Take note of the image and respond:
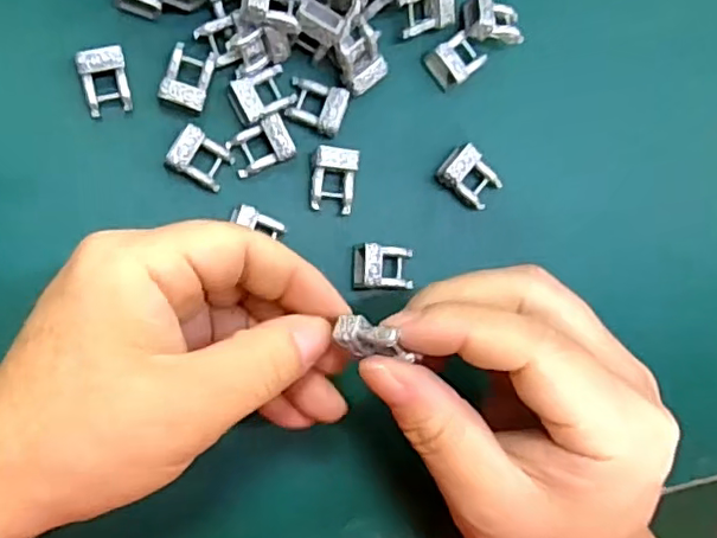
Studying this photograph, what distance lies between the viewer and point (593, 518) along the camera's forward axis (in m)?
0.199

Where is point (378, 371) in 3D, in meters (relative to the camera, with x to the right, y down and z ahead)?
(0.005, 0.030, 0.200)

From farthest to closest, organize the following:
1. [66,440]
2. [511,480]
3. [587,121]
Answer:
1. [587,121]
2. [511,480]
3. [66,440]

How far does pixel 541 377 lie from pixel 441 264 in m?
0.091

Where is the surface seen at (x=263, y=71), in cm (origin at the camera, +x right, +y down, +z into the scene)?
(-3.6, -7.4, 25.5)

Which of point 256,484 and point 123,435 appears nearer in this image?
point 123,435

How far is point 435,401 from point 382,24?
15.3cm

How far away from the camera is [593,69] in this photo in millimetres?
303

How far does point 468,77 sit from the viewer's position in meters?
0.280

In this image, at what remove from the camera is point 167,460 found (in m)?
0.174

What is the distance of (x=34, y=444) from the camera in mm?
159

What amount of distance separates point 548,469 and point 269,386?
82 millimetres

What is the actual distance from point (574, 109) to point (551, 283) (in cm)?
11.6

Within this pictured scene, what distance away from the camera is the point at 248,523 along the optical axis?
24.8 centimetres

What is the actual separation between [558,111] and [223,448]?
189mm

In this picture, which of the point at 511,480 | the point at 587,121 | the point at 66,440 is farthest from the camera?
the point at 587,121

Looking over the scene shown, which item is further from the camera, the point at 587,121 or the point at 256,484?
the point at 587,121

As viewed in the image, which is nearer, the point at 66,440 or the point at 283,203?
the point at 66,440

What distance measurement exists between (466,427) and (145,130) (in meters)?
0.153

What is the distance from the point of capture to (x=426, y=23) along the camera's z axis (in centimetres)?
27.2

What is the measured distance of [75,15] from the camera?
9.45 inches

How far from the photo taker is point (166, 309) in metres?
0.181

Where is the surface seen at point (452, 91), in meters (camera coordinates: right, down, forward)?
(0.036, -0.070, 0.280)
